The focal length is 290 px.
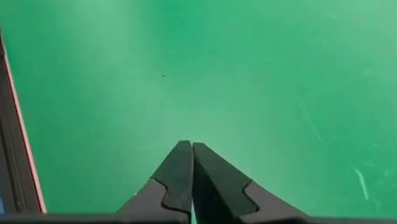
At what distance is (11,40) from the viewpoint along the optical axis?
195 millimetres

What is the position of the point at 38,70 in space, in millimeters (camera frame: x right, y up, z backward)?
(-111, 29, -187)

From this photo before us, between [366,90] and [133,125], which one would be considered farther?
[366,90]

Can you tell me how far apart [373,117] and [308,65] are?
0.173 feet

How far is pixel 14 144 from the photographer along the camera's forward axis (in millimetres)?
170

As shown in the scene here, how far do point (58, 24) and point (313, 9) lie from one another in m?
0.197

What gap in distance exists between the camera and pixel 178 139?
0.179m

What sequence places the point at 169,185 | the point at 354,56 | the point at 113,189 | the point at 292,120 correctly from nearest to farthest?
the point at 169,185, the point at 113,189, the point at 292,120, the point at 354,56

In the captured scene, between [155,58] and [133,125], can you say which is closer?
[133,125]

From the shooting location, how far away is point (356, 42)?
0.224 m

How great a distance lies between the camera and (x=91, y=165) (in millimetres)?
166

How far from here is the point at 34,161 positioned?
6.44 inches

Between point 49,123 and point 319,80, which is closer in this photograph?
point 49,123

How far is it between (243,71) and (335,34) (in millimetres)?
80

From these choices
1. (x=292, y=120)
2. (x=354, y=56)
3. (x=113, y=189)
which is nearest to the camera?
(x=113, y=189)

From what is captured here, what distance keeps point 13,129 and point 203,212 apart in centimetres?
15.0

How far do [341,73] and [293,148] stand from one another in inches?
2.74

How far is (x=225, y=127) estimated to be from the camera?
0.185 m

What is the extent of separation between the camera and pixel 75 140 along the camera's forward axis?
171mm

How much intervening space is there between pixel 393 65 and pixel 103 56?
0.206 metres

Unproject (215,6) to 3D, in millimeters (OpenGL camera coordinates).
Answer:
(13, 82, -225)

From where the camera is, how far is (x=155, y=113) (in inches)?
7.24

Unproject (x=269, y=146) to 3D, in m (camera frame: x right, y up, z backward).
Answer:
(0.043, -0.021, -0.183)
